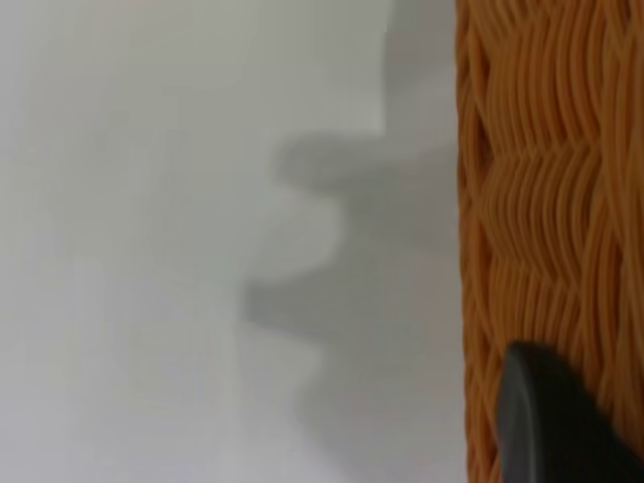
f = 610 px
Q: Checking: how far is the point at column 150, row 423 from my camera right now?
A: 14.0 inches
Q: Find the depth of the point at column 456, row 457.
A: 13.7 inches
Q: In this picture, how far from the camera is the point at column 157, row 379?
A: 13.9 inches
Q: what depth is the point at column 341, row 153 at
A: 13.3 inches
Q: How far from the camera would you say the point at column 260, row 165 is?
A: 13.4 inches
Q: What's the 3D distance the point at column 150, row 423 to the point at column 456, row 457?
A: 6.9 inches
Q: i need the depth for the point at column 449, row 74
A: 12.8 inches
